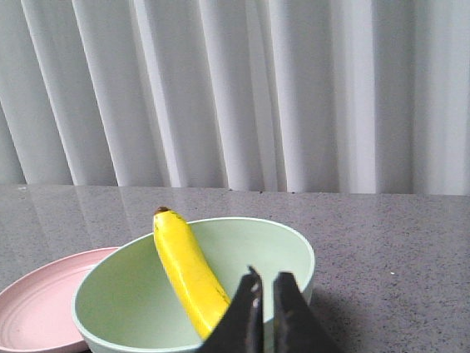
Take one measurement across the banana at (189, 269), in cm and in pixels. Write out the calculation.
Physical size ≈ 3.6 cm
Endpoints: (170, 280), (205, 260)
Apparent size = √((205 − 170)² + (280 − 260)²) = 40 px
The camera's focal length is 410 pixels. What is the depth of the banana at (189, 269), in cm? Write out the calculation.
Distance from the camera = focal length × physical size / apparent size = 410 × 3.6 / 40 = 36.9 cm
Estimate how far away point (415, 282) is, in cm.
44.7
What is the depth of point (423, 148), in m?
0.671
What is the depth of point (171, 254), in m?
0.386
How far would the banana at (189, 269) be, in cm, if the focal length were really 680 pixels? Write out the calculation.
Distance from the camera = focal length × physical size / apparent size = 680 × 3.6 / 40 = 61.2 cm
